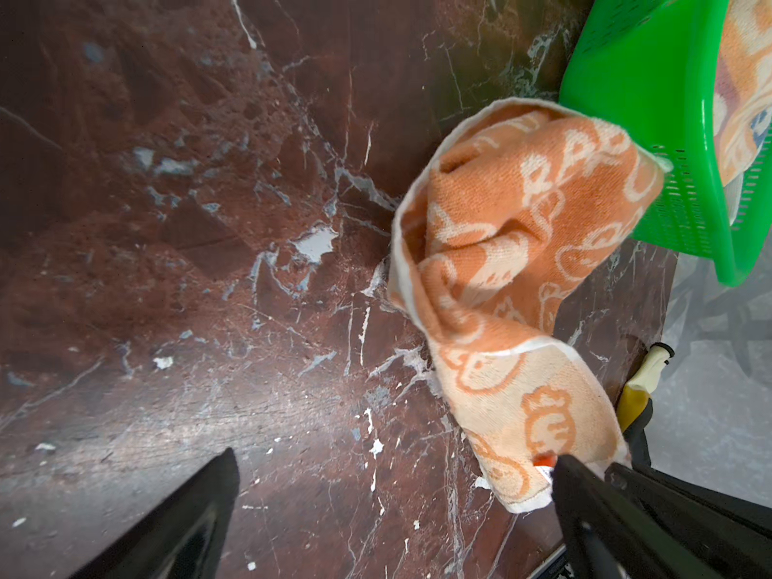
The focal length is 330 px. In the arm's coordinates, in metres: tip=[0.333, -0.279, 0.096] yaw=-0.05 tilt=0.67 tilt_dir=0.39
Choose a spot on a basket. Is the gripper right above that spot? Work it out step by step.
Basket: at (641, 75)
Spot straight below the gripper: (288, 369)
Offset right in the picture ≈ 0.189 m
Offset up in the picture ≈ 0.145 m
Picture right, in the arm's axes = (cos(yaw), sin(yaw)) = (cos(-0.05), sin(-0.05)) = (0.999, -0.050)
Picture up, in the arm's axes = (-sin(yaw), cos(yaw)) = (0.050, 0.999)
Move = offset right × picture right + offset up × picture up = 0.189 × (0.999, -0.050) + 0.145 × (0.050, 0.999) = (0.196, 0.135) m
Target = tip + move = (0.333, -0.279) + (0.196, 0.135) = (0.529, -0.144) m
Length of the move = √(0.196² + 0.135²) = 0.238 m
Lined up (within 0.02 m)? 0.238 ≥ 0.02, so no
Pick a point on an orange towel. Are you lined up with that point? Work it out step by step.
Orange towel: at (537, 186)
Spot straight below the gripper: (288, 369)
Offset right in the picture ≈ 0.103 m
Offset up in the picture ≈ 0.082 m
Picture right, in the arm's axes = (cos(yaw), sin(yaw)) = (cos(-0.05), sin(-0.05)) = (0.999, -0.050)
Picture up, in the arm's axes = (-sin(yaw), cos(yaw)) = (0.050, 0.999)
Move = offset right × picture right + offset up × picture up = 0.103 × (0.999, -0.050) + 0.082 × (0.050, 0.999) = (0.107, 0.077) m
Target = tip + move = (0.333, -0.279) + (0.107, 0.077) = (0.440, -0.202) m
Length of the move = √(0.107² + 0.077²) = 0.132 m
Lined up (within 0.02 m)? 0.132 ≥ 0.02, so no
